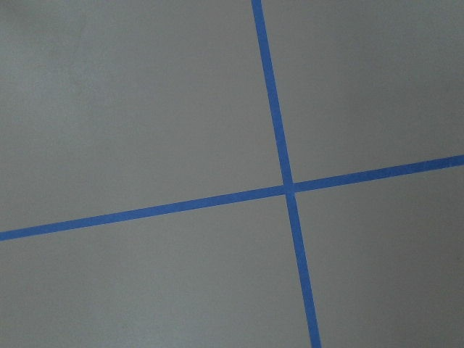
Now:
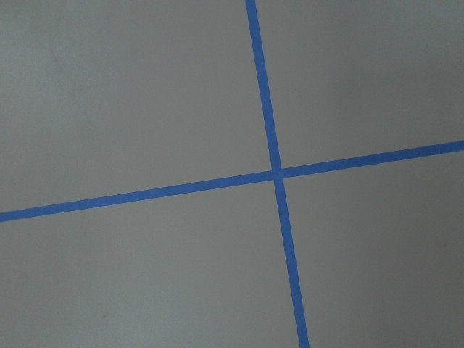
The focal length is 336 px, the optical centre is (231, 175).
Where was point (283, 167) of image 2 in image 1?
[294, 181]
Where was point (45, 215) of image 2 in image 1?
[65, 230]
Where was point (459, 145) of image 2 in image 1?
out of view
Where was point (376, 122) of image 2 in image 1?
[386, 136]
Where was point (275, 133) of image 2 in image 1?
[286, 148]
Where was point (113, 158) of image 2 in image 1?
[129, 175]
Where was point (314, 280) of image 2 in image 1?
[327, 292]
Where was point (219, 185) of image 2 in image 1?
[232, 199]
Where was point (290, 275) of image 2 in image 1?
[303, 288]
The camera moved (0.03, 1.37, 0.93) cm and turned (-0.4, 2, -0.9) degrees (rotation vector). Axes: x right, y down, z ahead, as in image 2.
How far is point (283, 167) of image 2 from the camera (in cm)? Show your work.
In image 1: (294, 181)
Lens distortion: small
Without the rotation = (294, 181) rotated by (0.4, -2, 0.9) degrees = (282, 180)
Parallax in y = 180 - 167 = 13 px
Pixels from centre = 180 - 175 = 5 px
Depth = (focal length * move down - pixels from centre * move ahead) / parallax = (336 * 1.37 - 5 * 0.93) / 13 = (460.32 - 4.65) / 13 = 455.67 / 13 = 35.1 cm
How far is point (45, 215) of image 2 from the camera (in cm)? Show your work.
In image 1: (65, 230)
Lens distortion: small
Without the rotation = (65, 230) rotated by (0.4, -2, 0.9) degrees = (49, 226)
Parallax in y = 226 - 215 = 11 px
Pixels from centre = 226 - 175 = 51 px
Depth = (focal length * move down - pixels from centre * move ahead) / parallax = (336 * 1.37 - 51 * 0.93) / 11 = (460.32 - 47.43) / 11 = 412.89 / 11 = 37.5 cm
